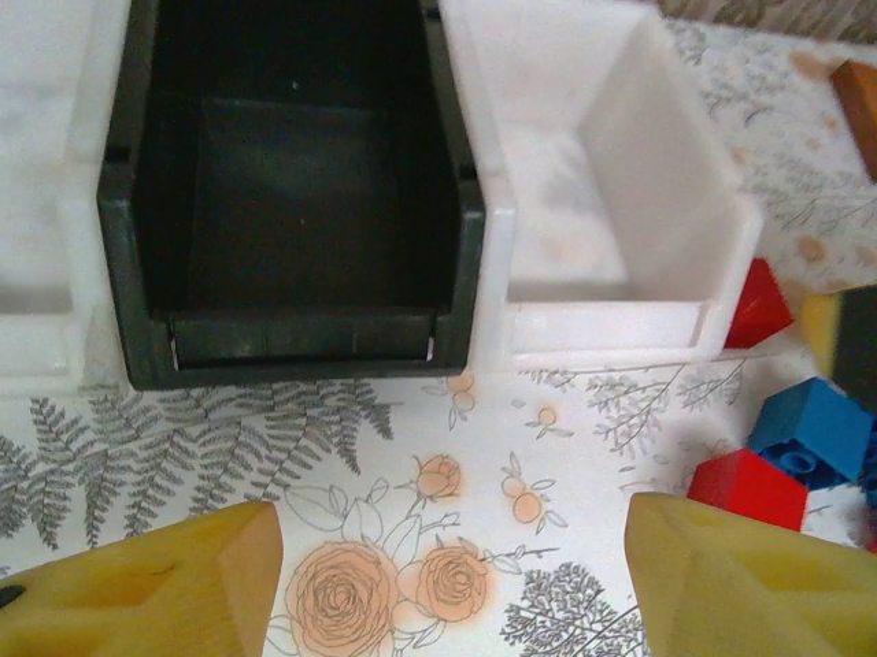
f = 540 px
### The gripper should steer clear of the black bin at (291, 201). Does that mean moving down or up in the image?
down

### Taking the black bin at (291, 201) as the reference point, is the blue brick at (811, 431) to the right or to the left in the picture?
right

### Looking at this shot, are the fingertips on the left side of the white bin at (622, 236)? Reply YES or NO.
YES

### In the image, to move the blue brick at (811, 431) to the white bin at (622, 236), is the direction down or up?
up

